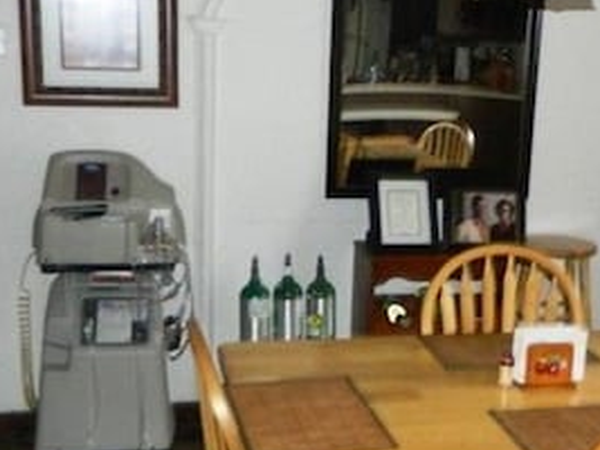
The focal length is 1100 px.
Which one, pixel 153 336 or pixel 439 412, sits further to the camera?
pixel 153 336

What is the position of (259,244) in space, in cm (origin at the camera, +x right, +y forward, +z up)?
(-14, 401, -7)

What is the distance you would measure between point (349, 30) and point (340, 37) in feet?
0.14

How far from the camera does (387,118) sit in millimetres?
4004

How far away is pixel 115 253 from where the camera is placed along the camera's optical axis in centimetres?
345

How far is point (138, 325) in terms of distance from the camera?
3.61m

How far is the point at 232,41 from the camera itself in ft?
12.6

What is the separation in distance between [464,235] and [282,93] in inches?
32.7

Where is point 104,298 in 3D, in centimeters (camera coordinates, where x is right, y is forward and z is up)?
(-61, 361, -23)

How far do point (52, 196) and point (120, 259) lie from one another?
288 mm

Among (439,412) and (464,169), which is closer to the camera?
(439,412)

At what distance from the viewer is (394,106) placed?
13.1 ft

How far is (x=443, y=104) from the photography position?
4.05 metres

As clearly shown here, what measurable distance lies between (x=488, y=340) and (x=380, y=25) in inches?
59.8

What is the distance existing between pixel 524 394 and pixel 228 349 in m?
0.74

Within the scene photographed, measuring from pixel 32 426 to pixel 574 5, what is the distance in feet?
8.09

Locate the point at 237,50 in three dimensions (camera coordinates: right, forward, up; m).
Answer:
(-0.21, 3.86, 0.59)

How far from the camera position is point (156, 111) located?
3848 millimetres

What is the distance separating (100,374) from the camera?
11.8 feet

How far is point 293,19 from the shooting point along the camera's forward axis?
153 inches
